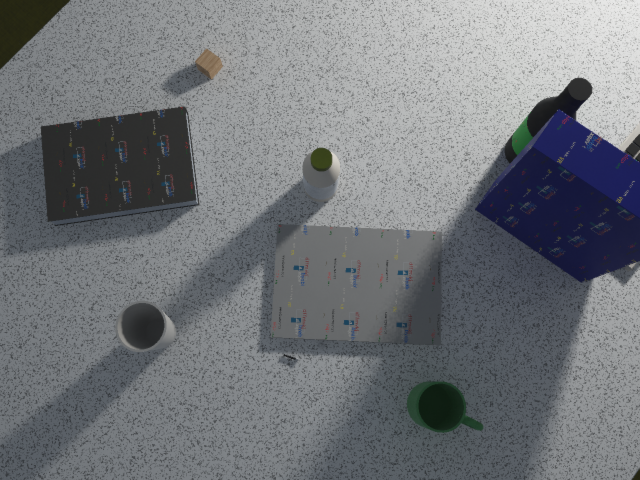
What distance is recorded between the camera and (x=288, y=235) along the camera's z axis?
1.020 m

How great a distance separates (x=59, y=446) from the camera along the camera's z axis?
0.966 metres

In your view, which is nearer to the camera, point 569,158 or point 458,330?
point 569,158

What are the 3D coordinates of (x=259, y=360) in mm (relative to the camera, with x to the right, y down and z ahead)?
(-88, 175, 993)

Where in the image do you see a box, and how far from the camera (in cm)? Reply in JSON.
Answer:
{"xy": [570, 200], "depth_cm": 81.7}

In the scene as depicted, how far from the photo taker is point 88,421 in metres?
0.973

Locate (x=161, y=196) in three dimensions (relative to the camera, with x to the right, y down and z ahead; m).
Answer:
(-0.235, -0.065, 1.013)

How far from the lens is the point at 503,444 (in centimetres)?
97.1

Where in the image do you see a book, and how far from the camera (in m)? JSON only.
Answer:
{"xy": [118, 166], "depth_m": 1.022}

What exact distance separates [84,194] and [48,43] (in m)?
0.274

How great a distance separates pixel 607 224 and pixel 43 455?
814mm

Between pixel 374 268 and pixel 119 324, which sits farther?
pixel 374 268

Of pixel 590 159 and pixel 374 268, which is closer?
pixel 590 159

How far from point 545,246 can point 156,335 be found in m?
0.579

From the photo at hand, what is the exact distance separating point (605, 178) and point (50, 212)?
29.79 inches

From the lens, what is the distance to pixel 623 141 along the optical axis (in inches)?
41.68

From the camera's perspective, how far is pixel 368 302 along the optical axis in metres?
1.000

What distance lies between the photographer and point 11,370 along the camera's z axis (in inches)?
38.86

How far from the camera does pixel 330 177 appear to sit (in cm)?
94.8
